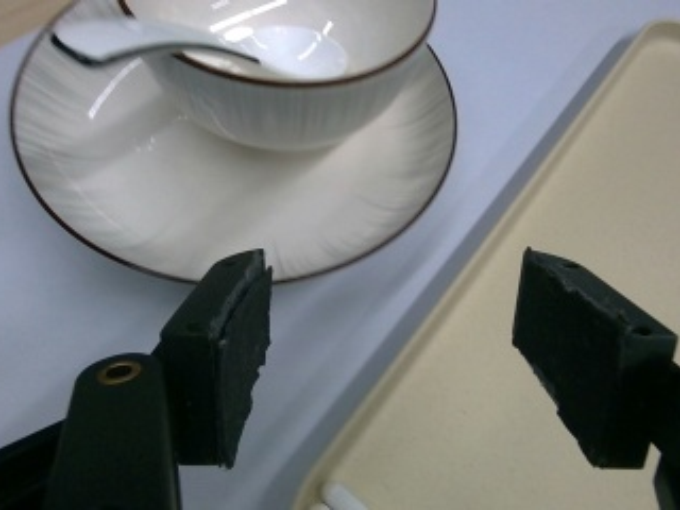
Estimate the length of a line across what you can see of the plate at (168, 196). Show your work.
True size ≈ 16.7 cm
Opposite edges: (11, 120), (438, 186)
Apparent size = √((438 − 11)² + (186 − 120)²) = 432 px
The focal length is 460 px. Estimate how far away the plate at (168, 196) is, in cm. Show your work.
Depth = focal length × true size / apparent size = 460 × 16.7 / 432 = 17.8 cm
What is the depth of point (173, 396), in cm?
7.0
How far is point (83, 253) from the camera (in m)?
0.188
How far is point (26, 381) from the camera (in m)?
0.166
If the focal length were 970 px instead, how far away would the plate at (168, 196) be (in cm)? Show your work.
Depth = focal length × true size / apparent size = 970 × 16.7 / 432 = 37.5 cm
